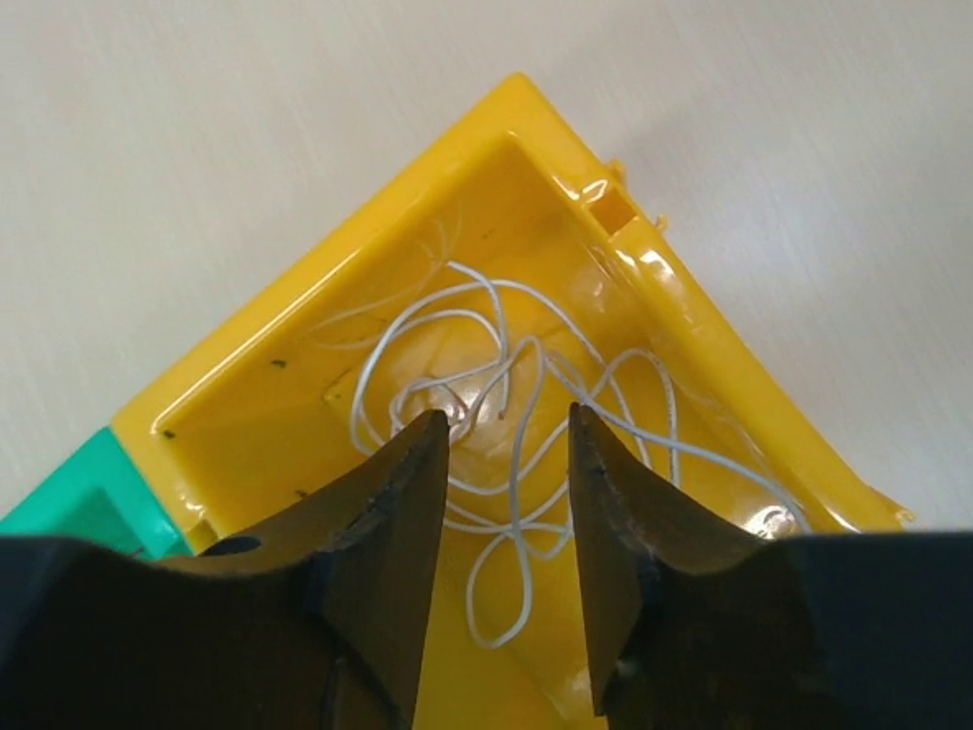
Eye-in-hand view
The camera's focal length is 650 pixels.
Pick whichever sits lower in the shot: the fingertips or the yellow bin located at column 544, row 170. the fingertips
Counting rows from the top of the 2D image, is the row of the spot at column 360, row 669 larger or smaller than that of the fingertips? larger
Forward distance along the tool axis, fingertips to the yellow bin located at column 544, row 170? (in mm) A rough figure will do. 27mm
